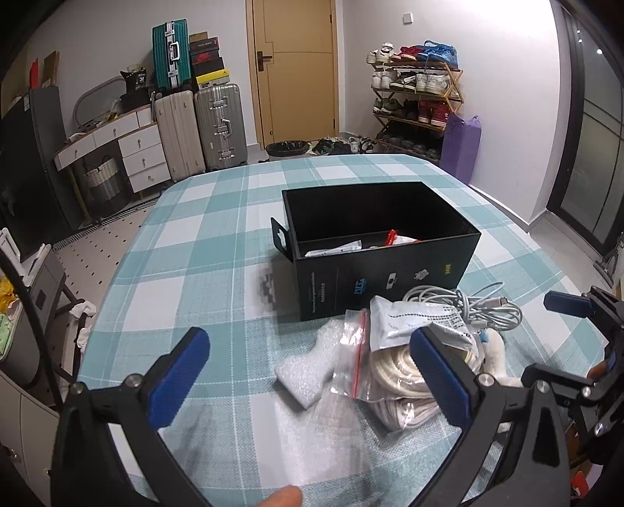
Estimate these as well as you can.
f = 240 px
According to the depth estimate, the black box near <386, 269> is 18.7 centimeters from the camera.
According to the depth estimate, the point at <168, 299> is 23.2 centimeters from the camera.
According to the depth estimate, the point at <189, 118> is 136.9 centimeters from the camera.
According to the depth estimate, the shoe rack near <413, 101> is 128.4 centimeters from the camera.
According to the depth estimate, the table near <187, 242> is 31.2 centimeters from the camera.
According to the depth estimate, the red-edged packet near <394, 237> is 26.9 centimeters from the camera.
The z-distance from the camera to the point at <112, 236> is 120.9 centimeters.
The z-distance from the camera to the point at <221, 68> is 131.2 centimeters.
